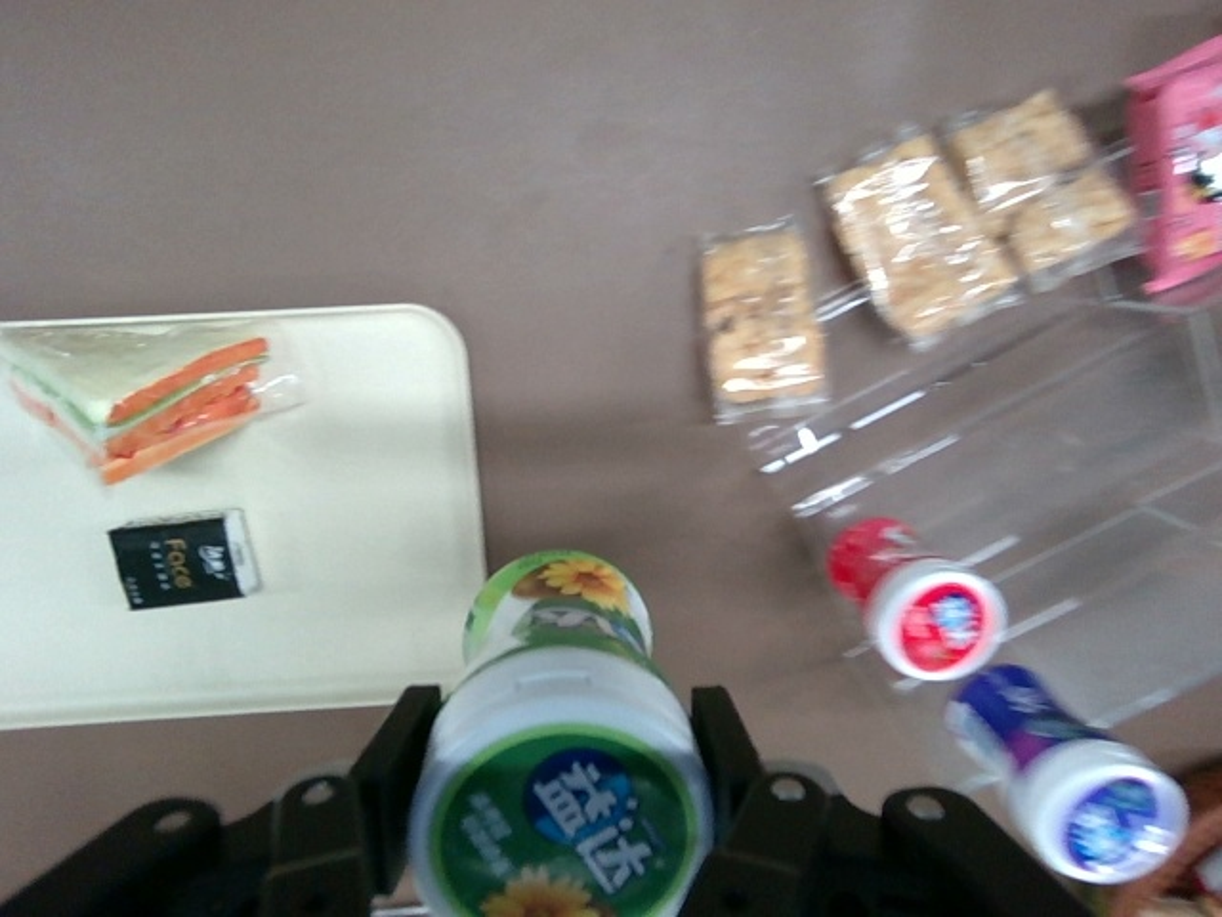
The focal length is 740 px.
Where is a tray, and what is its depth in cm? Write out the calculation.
Location: (382, 516)
Endpoints: (228, 314), (246, 711)
Size in pixels = sqrt((246 - 228)^2 + (711 - 314)^2) = 397 px
Actual size: about 27.0 cm
Distance from the camera = focal length * actual size / size in pixels = 740 * 27.0 / 397 = 50.3 cm
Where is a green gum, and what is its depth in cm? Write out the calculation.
Location: (558, 747)
Endpoints: (430, 733), (692, 733)
Size in pixels = 692 - 430 = 262 px
Actual size: about 4.6 cm
Distance from the camera = focal length * actual size / size in pixels = 740 * 4.6 / 262 = 13.0 cm
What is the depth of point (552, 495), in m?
0.483
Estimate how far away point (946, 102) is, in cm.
43.6
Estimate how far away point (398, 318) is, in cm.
44.8
